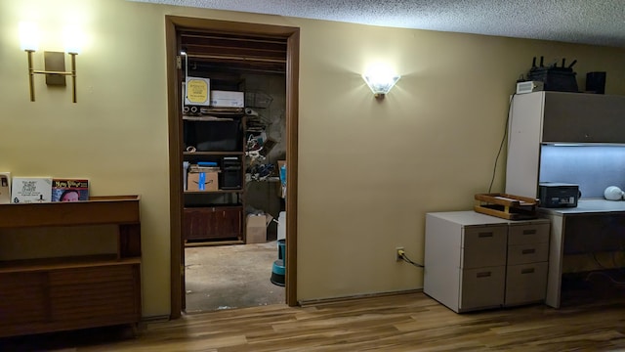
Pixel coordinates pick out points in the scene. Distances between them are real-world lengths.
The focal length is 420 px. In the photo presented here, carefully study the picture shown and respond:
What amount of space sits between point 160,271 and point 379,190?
1.79 metres

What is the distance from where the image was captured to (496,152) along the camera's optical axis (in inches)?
148

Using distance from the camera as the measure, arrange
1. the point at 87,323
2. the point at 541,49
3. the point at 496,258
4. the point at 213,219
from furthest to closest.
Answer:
the point at 213,219 > the point at 541,49 > the point at 496,258 > the point at 87,323

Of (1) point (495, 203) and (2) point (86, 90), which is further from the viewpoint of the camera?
(1) point (495, 203)

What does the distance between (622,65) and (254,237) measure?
175 inches

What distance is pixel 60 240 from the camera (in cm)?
281

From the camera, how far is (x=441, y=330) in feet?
9.63

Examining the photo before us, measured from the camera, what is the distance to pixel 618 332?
2924 mm

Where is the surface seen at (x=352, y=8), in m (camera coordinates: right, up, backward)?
(0.27, 1.15, -2.89)

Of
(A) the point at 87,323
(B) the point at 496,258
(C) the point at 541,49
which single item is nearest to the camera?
(A) the point at 87,323

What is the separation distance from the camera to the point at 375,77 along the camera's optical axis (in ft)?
11.0

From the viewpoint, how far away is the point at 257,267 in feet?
14.8

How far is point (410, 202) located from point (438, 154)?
1.57 ft

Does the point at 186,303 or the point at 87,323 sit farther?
the point at 186,303

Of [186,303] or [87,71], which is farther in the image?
[186,303]

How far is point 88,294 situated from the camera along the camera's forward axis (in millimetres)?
2615

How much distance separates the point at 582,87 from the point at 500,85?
0.90 meters

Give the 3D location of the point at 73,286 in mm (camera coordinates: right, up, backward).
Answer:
(-1463, -679, -2590)

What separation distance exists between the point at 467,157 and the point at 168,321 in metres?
2.75

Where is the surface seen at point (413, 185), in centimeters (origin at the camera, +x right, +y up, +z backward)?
(85, -8, -357)

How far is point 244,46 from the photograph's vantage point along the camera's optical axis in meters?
4.05

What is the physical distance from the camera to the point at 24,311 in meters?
2.53

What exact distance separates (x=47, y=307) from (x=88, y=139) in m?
1.07
